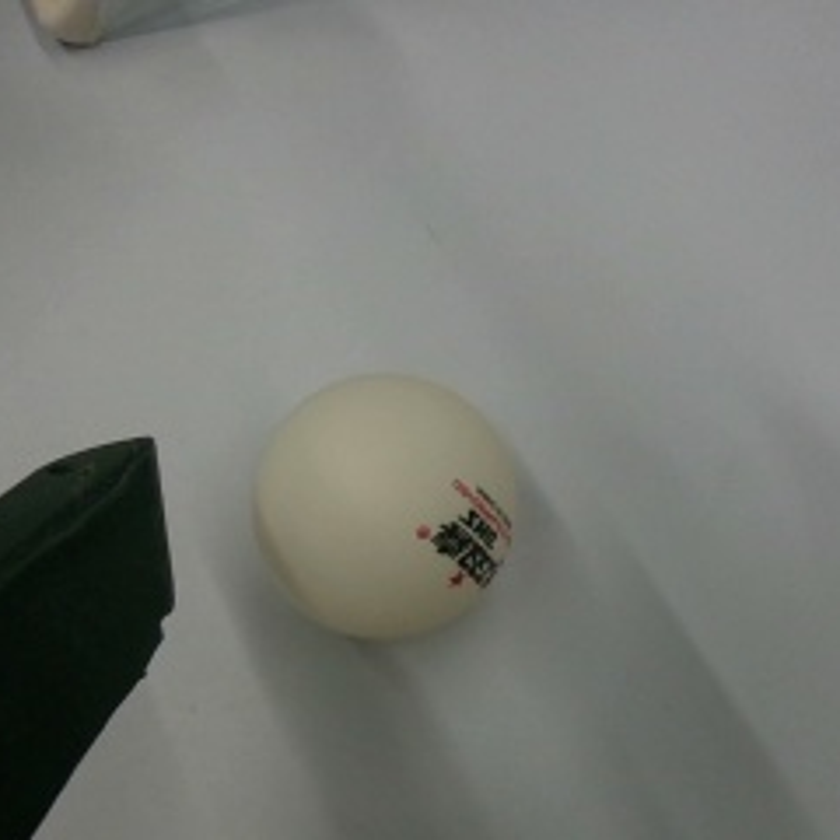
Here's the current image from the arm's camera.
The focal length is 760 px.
Side to side, the width of the white ball at 386,505 is about 0.04 m.
